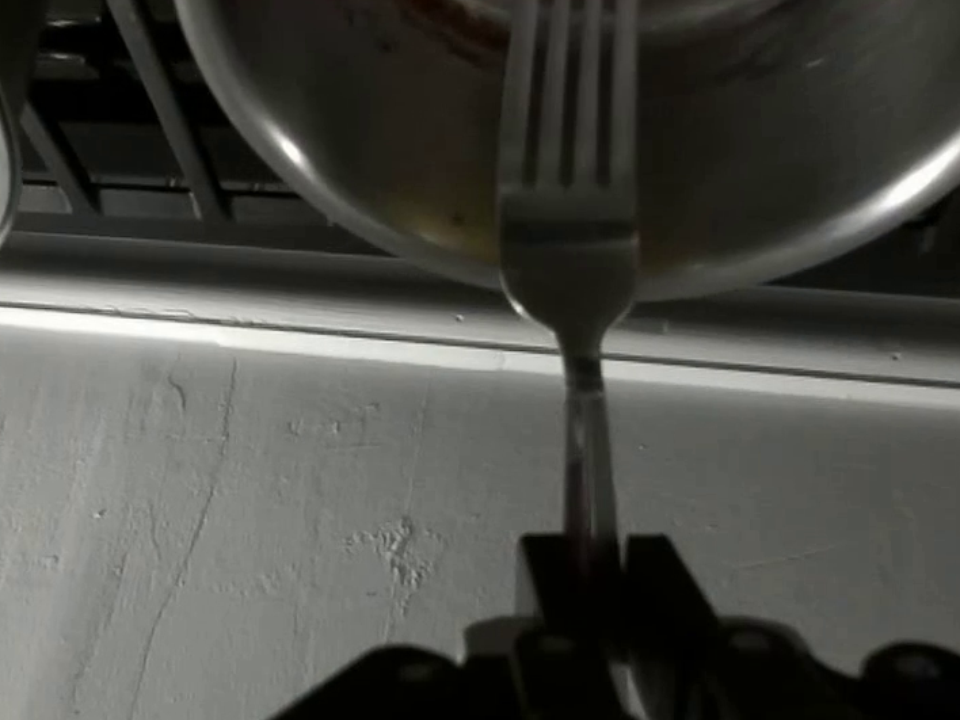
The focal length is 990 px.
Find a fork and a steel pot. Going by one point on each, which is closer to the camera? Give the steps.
Fork: pixel (567, 159), depth ≈ 18.0 cm
Steel pot: pixel (838, 98), depth ≈ 22.0 cm
Depths: 18.0 < 22.0
Closer to the camera: fork
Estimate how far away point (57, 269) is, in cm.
47.8
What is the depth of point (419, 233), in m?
0.237
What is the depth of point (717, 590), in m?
0.407
